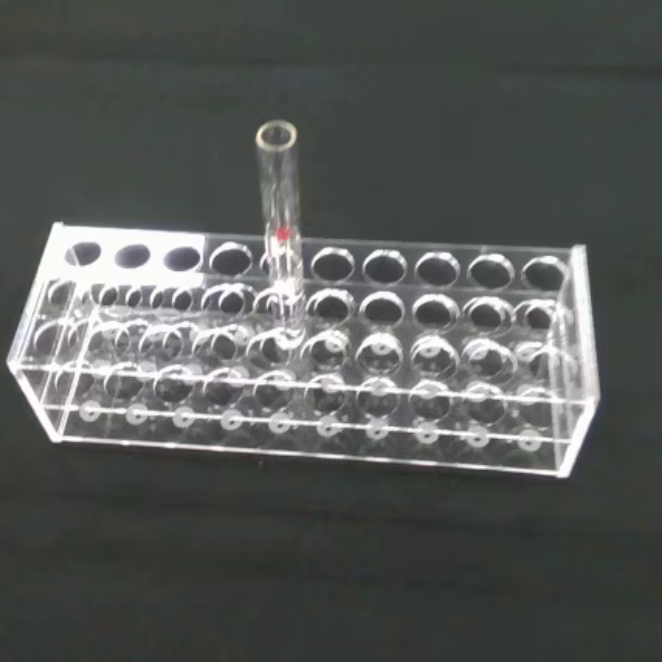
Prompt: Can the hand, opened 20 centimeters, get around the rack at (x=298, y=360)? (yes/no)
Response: Yes.

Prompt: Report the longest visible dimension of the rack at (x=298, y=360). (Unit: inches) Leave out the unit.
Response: 9.7

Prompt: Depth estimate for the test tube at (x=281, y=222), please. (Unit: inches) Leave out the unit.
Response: 15.9

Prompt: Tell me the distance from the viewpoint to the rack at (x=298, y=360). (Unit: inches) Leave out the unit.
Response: 16.8

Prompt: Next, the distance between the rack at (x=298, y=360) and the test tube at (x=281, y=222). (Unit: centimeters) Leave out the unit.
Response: 6.6

